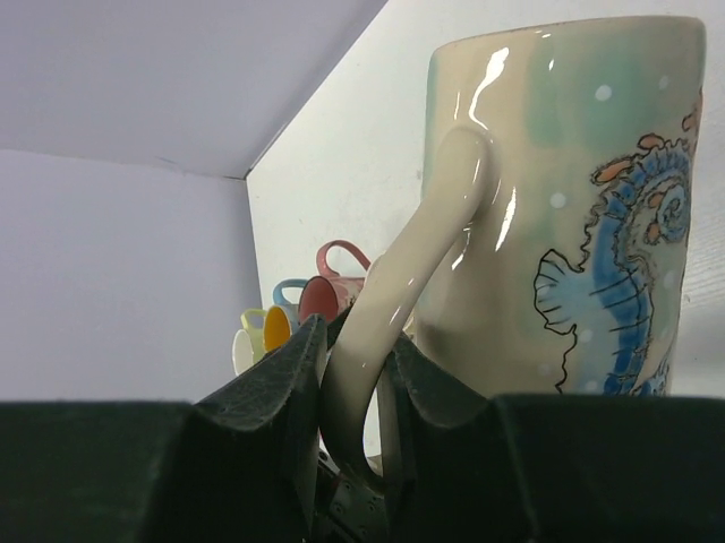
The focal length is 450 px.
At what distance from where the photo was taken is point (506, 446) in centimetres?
3.2

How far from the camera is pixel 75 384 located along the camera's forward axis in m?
0.700

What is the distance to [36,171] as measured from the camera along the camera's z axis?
76.4cm

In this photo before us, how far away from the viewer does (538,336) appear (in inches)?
4.73

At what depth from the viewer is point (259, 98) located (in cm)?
75.7

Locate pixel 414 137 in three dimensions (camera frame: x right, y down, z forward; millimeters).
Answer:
(65, -162, 542)

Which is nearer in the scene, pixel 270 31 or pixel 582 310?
pixel 582 310

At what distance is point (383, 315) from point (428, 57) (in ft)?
1.637

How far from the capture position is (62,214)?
766 millimetres

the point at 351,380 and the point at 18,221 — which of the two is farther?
the point at 18,221

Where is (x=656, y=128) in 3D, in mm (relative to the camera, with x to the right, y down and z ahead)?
(71, -34, 105)

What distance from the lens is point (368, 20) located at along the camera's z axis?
631mm

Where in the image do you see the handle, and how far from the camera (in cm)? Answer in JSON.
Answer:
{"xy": [420, 259], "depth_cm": 10.9}

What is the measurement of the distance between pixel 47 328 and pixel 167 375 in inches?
7.86

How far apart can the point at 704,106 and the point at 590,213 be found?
0.282 metres

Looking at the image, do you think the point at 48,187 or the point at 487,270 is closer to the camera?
the point at 487,270

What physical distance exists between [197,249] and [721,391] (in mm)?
833

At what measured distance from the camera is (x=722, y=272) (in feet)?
0.962
